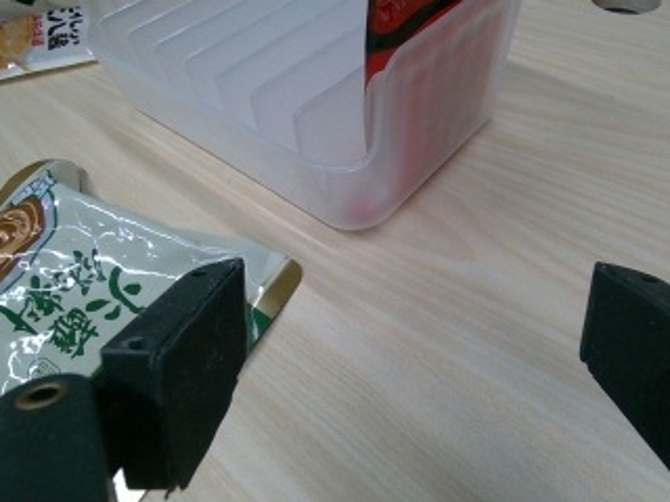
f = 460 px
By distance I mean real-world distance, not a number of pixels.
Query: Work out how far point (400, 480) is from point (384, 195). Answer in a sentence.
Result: My estimate is 4.4 inches.
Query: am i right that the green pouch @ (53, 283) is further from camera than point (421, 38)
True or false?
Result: True.
